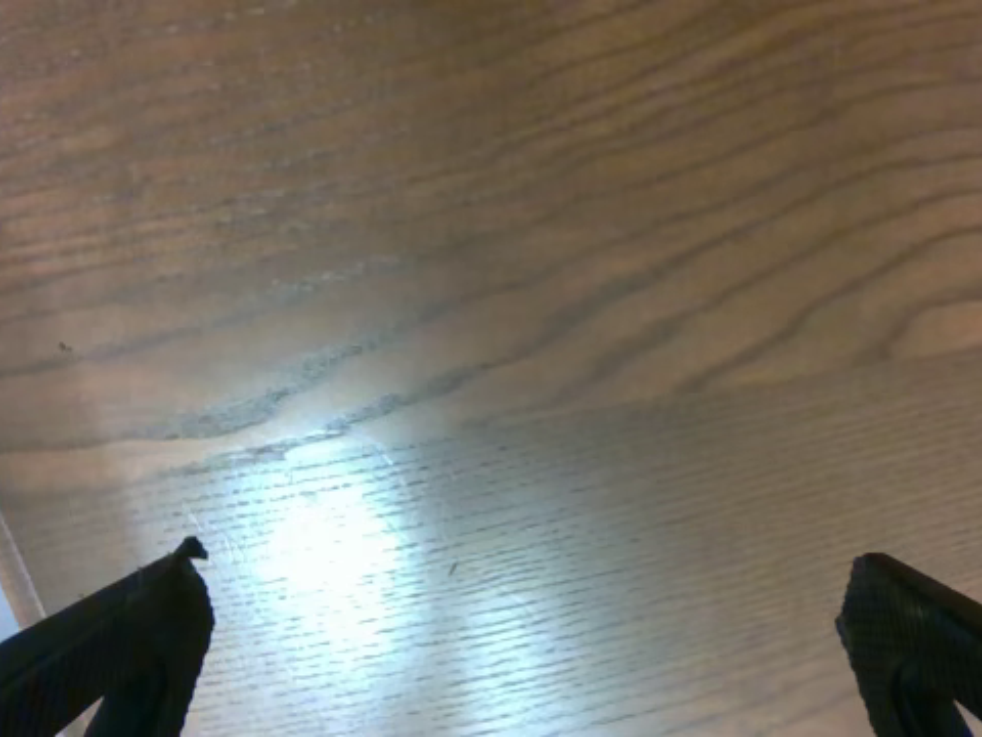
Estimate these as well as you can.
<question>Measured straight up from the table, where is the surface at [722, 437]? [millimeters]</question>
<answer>0 mm</answer>
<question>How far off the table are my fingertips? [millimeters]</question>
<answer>144 mm</answer>
